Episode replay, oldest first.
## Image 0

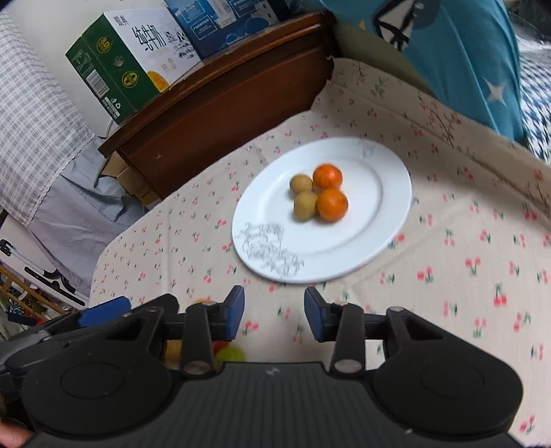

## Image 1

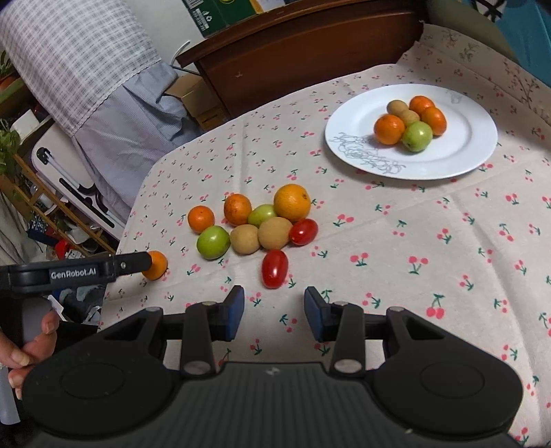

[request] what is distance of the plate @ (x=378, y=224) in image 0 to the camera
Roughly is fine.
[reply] From where the picture was taken, the plate @ (x=378, y=224) in image 0 is about 22 centimeters away.
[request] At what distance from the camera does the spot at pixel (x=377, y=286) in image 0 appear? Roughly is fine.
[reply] The depth of the spot at pixel (x=377, y=286) in image 0 is 19 centimeters.
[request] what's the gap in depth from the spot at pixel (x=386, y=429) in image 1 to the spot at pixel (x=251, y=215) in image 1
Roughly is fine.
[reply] With the spot at pixel (x=386, y=429) in image 1 set to zero depth, the spot at pixel (x=251, y=215) in image 1 sits at 20 centimeters.
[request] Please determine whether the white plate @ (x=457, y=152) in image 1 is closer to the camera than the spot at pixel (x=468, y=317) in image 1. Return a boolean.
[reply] false
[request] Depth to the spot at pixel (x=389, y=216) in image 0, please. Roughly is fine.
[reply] The z-distance from the camera to the spot at pixel (x=389, y=216) in image 0 is 22 centimeters.
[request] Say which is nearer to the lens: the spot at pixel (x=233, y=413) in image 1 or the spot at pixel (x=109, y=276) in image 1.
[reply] Comparing the spot at pixel (x=233, y=413) in image 1 with the spot at pixel (x=109, y=276) in image 1, the nearer to the camera is the spot at pixel (x=233, y=413) in image 1.
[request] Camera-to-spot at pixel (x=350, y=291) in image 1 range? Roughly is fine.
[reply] The distance from the camera to the spot at pixel (x=350, y=291) in image 1 is 17 centimeters.
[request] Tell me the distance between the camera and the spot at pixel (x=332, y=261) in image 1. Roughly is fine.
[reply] The spot at pixel (x=332, y=261) in image 1 is at a depth of 19 centimeters.
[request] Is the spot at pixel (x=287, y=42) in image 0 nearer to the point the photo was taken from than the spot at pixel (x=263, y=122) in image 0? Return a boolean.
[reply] true
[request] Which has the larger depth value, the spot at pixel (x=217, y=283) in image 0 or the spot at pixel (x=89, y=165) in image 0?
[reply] In terms of distance to the camera, between the spot at pixel (x=217, y=283) in image 0 and the spot at pixel (x=89, y=165) in image 0 the larger belongs to the spot at pixel (x=89, y=165) in image 0.
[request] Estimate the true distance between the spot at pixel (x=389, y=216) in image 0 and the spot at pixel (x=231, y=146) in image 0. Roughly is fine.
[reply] The spot at pixel (x=389, y=216) in image 0 and the spot at pixel (x=231, y=146) in image 0 are 34 centimeters apart.
